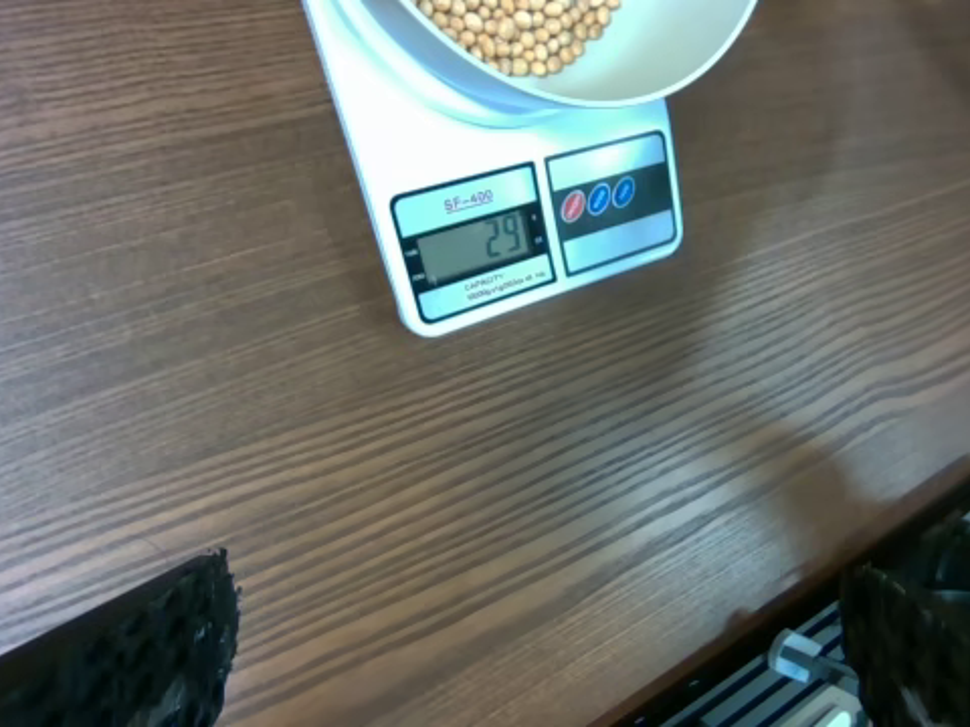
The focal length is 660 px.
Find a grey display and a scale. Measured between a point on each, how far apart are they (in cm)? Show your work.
Grey display: at (461, 251), depth ≈ 28.2 cm
Scale: at (524, 198), depth ≈ 29.0 cm
Difference in the image plane ≈ 3.6 cm
Depth difference = 29.0 - 28.2 = 0.8 cm
Distance = √(difference in the image plane² + depth difference²) = √(3.6² + 0.8²) = 3.7 cm
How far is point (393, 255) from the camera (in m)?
0.268
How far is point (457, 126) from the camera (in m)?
0.269
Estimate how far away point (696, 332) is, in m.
0.368
